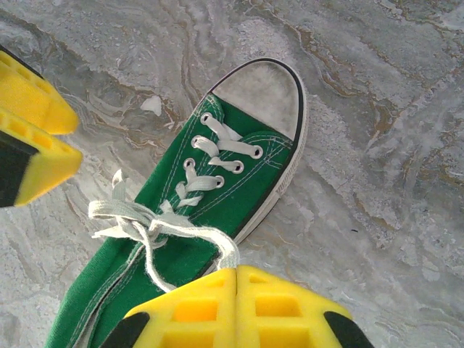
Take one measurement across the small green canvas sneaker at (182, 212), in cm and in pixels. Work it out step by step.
Actual size ≈ 22.0 cm
Edges: (51, 331), (305, 102)
Size in the image = √((305 - 51)² + (331 - 102)²) = 342 px
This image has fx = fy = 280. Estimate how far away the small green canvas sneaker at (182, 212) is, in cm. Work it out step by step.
Distance = focal length · actual size / size in the image = 280 · 22.0 / 342 = 18.0 cm
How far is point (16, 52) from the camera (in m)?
0.294
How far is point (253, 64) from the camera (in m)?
0.211
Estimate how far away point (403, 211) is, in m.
0.210
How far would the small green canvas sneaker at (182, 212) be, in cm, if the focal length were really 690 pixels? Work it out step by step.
Distance = focal length · actual size / size in the image = 690 · 22.0 / 342 = 44.4 cm
